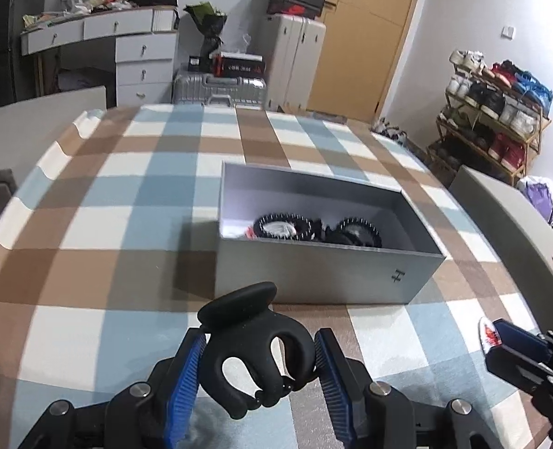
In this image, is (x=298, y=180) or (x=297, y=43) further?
(x=297, y=43)

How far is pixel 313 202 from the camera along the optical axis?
27.2cm

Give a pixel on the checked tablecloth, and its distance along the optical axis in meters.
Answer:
[84,274], 0.190 meters

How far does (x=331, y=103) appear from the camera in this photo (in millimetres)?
2240

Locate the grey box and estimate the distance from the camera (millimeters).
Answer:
(328, 274), 195 millimeters

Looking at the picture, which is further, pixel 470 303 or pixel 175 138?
pixel 175 138

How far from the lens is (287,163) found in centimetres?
39.9

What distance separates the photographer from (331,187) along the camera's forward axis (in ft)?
0.863

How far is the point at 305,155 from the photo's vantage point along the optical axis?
1.426 feet

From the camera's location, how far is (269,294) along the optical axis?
0.333 feet

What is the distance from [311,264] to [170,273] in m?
0.111

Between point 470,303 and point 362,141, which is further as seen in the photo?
point 362,141

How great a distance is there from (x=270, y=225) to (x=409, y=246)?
0.134 meters

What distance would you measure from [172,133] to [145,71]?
1288mm

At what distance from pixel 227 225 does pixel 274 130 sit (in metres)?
0.288

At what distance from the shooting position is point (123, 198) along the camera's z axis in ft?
0.890

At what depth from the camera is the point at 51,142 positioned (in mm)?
293

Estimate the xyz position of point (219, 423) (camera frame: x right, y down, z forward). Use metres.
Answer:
(-0.032, 0.115, 0.133)

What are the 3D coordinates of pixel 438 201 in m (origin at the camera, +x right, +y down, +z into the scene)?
(0.283, -0.049, 0.441)
